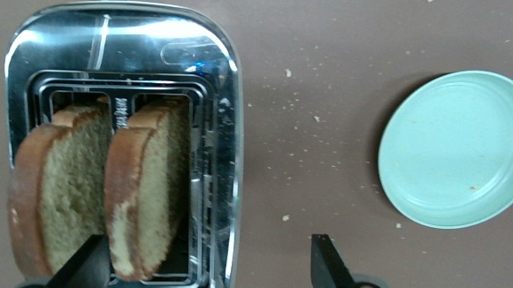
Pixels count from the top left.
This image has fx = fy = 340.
What direction should the gripper shift laterally to get farther from the toaster? Answer: Right
In the camera view, which way is the mint-green plate @ (447,141) from the toaster: left or right? Answer: Right
Are the parallel jaws to the left of the slice? Write 1 for yes and 0 for no. Answer: 0
